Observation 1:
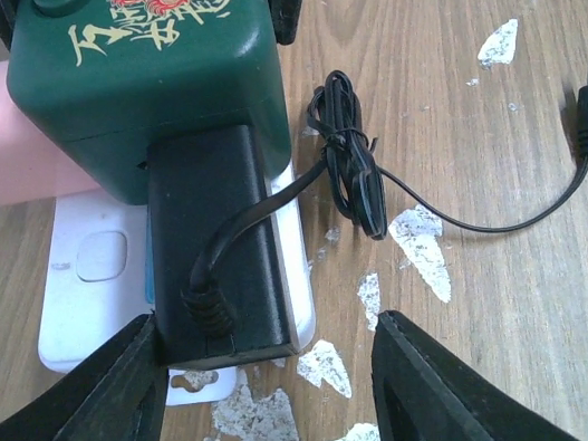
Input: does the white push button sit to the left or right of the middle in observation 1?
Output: left
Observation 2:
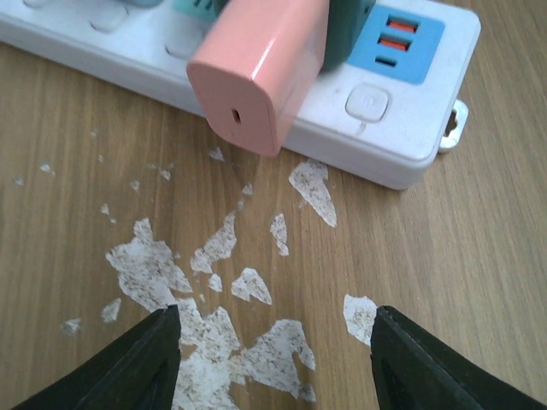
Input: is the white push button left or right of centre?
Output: right
